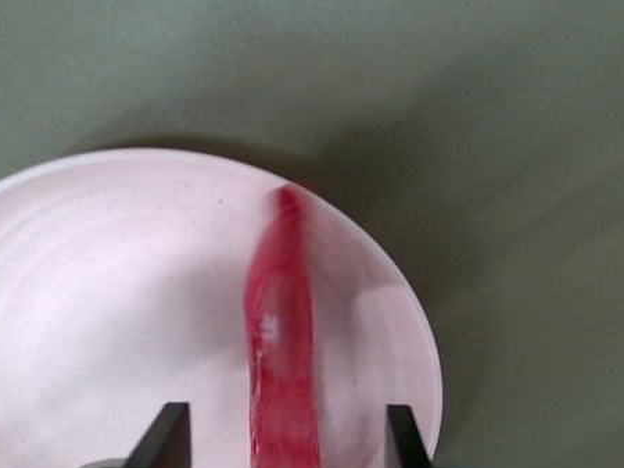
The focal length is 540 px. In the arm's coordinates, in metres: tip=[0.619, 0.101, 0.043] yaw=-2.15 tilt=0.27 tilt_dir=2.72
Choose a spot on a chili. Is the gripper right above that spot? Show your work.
Chili: pixel (278, 360)
Going straight down, the gripper lands at: (288, 388)
Gap right in the image: about -0.003 m
Gap up in the image: about 0.012 m
Image right, in the arm's axes = (cos(yaw), sin(yaw)) = (cos(-2.15), sin(-2.15)) = (-0.547, -0.837)
Image up, in the arm's axes = (-sin(yaw), cos(yaw)) = (0.837, -0.547)
Move = gap right * image right + gap up * image up = -0.003 * (-0.547, -0.837) + 0.012 * (0.837, -0.547) = (0.012, -0.004) m
Target = tip + move = (0.619, 0.101) + (0.012, -0.004) = (0.631, 0.097) m
Length of the move = sqrt(0.012^2 + (-0.004)^2) = 0.013 m
Lined up (within 0.02 m)? 0.013 < 0.02, so yes
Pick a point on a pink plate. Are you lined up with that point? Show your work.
Pink plate: pixel (54, 332)
Going straight down, the gripper lands at: (288, 388)
Gap right in the image: about -0.086 m
Gap up in the image: about 0.012 m
Image right, in the arm's axes = (cos(yaw), sin(yaw)) = (cos(-2.15), sin(-2.15)) = (-0.547, -0.837)
Image up, in the arm's axes = (-sin(yaw), cos(yaw)) = (0.837, -0.547)
Move = gap right * image right + gap up * image up = -0.086 * (-0.547, -0.837) + 0.012 * (0.837, -0.547) = (0.057, 0.065) m
Target = tip + move = (0.619, 0.101) + (0.057, 0.065) = (0.676, 0.166) m
Length of the move = sqrt(0.057^2 + 0.065^2) = 0.086 m
Lined up (within 0.02 m)? 0.086 >= 0.02, so no
